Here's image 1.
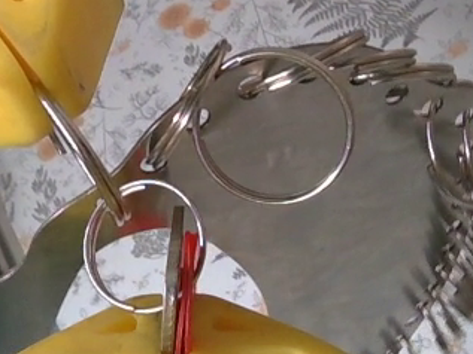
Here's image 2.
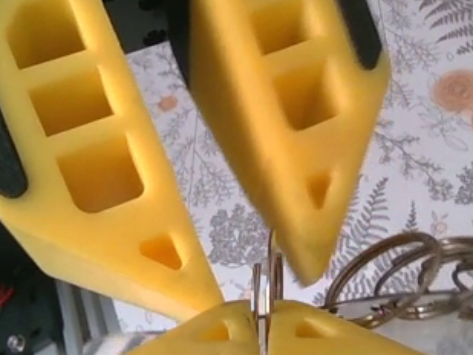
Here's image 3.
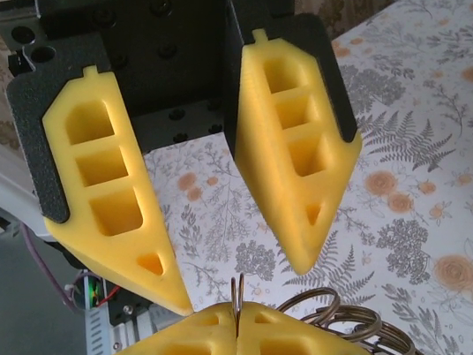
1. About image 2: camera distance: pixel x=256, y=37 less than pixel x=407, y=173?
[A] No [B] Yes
[B] Yes
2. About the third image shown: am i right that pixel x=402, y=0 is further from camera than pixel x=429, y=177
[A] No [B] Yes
[B] Yes
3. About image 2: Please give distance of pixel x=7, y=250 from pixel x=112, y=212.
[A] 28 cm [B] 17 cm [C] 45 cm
[C] 45 cm
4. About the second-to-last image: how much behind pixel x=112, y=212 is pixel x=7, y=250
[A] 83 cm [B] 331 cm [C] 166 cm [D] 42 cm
[D] 42 cm
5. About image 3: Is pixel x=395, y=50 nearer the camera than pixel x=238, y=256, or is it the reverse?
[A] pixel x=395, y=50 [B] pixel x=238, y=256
[B] pixel x=238, y=256
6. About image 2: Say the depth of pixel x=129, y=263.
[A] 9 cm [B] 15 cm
[A] 9 cm
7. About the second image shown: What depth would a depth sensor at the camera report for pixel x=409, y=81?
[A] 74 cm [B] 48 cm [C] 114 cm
[B] 48 cm
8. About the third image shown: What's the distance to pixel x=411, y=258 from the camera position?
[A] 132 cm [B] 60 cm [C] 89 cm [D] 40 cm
[D] 40 cm
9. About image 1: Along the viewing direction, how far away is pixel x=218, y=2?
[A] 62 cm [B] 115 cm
[A] 62 cm
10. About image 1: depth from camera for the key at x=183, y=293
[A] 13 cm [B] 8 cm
[B] 8 cm
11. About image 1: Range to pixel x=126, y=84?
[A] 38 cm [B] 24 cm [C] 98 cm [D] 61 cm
[D] 61 cm
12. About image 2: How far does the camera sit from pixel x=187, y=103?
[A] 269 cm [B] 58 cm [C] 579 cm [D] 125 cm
[B] 58 cm
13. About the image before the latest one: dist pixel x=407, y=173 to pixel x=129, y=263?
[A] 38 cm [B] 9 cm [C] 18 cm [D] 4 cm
[A] 38 cm
